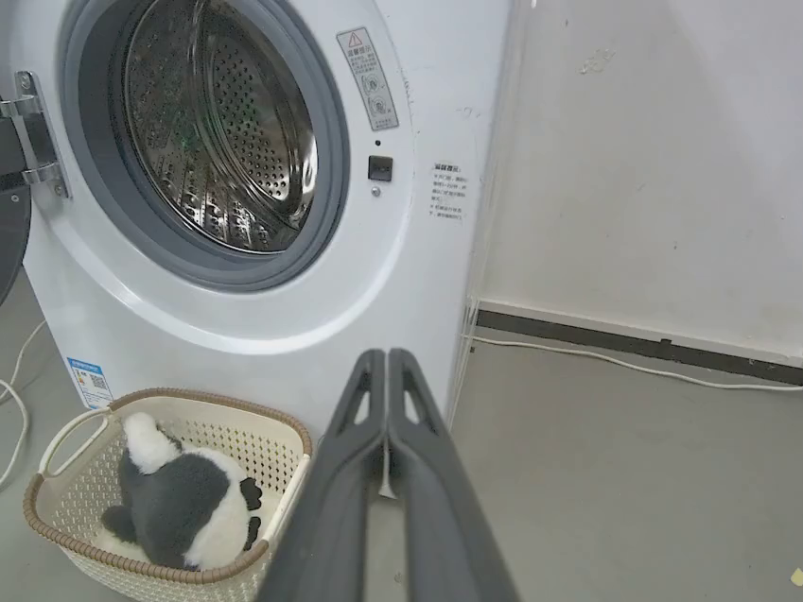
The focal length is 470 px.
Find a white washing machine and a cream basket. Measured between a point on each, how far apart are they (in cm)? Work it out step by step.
White washing machine: pixel (229, 149), depth ≈ 76.8 cm
Cream basket: pixel (253, 433), depth ≈ 64.0 cm
Offset in the image plane ≈ 45.0 cm
Depth offset = 76.8 − 64.0 = 12.8 cm
Distance = √(offset in the image plane² + depth offset²) = √(45.0² + 12.8²) = 46.8 cm
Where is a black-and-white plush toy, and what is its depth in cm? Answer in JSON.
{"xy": [191, 497], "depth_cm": 54.6}
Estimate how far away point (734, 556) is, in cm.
62.4
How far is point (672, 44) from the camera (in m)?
0.703
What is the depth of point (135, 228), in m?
0.562
